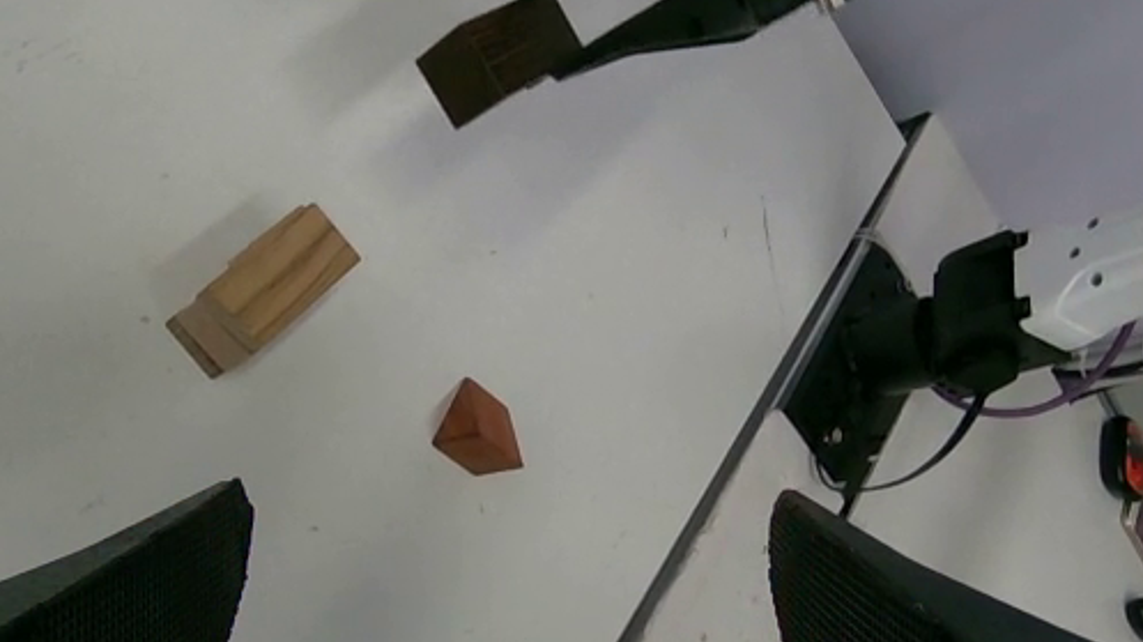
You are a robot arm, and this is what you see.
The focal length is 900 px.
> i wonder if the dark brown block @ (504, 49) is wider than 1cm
yes
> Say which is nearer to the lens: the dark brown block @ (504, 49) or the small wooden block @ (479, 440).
dark brown block
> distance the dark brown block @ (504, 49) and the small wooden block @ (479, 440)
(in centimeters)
17.1
